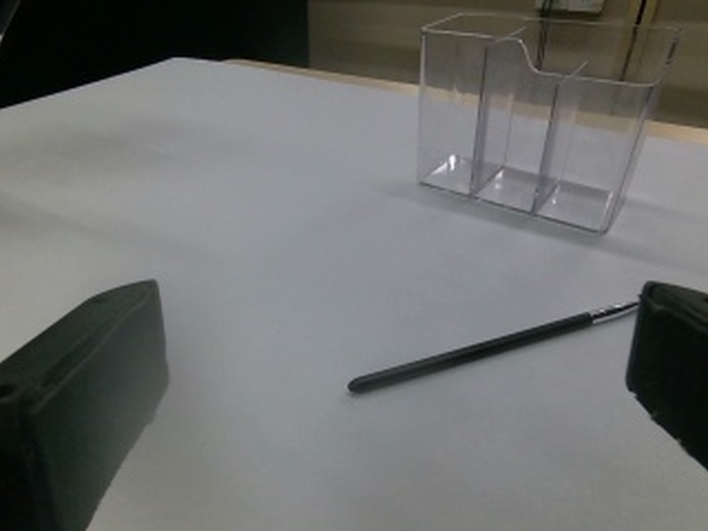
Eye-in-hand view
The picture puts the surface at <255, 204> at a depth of 323 mm.
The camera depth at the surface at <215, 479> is 168 mm.
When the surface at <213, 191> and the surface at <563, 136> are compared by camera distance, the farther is the surface at <213, 191>.
